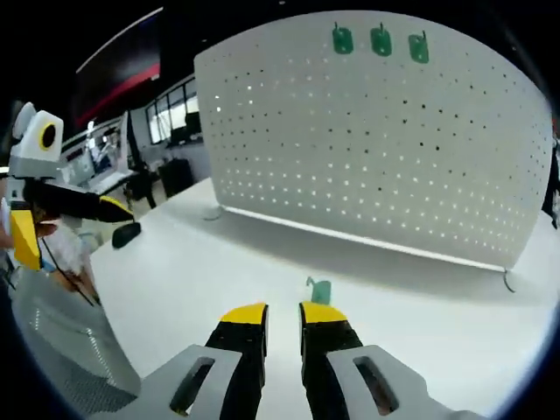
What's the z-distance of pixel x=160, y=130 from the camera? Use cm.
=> It's 397.0 cm away.
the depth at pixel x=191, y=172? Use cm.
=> Estimated at 238.7 cm.
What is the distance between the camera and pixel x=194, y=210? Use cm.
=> Maybe 44.3 cm.
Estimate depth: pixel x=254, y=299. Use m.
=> 0.221 m from the camera.
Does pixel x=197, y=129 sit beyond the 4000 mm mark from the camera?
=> No.
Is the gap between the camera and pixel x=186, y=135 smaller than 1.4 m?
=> No.
